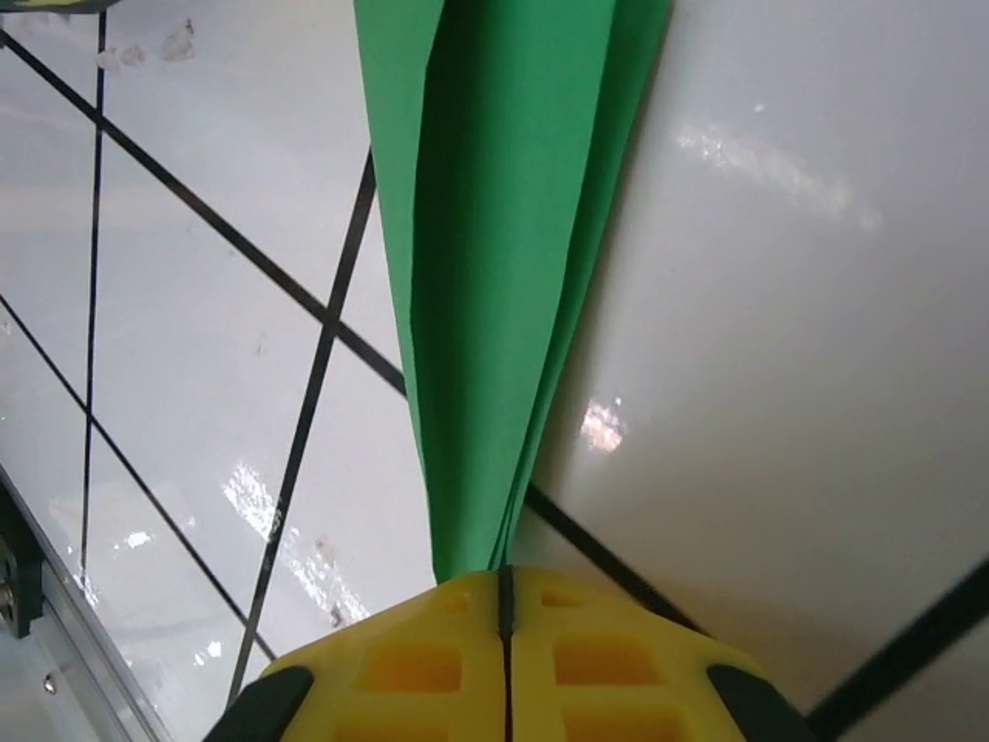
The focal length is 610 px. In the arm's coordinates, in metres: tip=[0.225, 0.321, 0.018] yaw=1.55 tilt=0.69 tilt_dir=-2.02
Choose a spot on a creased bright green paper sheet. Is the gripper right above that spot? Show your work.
Creased bright green paper sheet: pixel (502, 101)
Where the gripper would land: (538, 579)
Error right in the image ≈ -0.001 m
Error up in the image ≈ 0.073 m
Image right, in the arm's axes = (cos(yaw), sin(yaw)) = (cos(1.55), sin(1.55)) = (0.021, 1.000)
Image up, in the arm's axes = (-sin(yaw), cos(yaw)) = (-1.000, 0.021)
Move = error right × image right + error up × image up = -0.001 × (0.021, 1.000) + 0.073 × (-1.000, 0.021) = (-0.073, 0.001) m
Goal = tip + move = (0.225, 0.321) + (-0.073, 0.001) = (0.152, 0.322) m
Length of the move = √((-0.073)² + 0.001²) = 0.073 m
Lined up (within 0.02 m)? 0.073 ≥ 0.02, so no
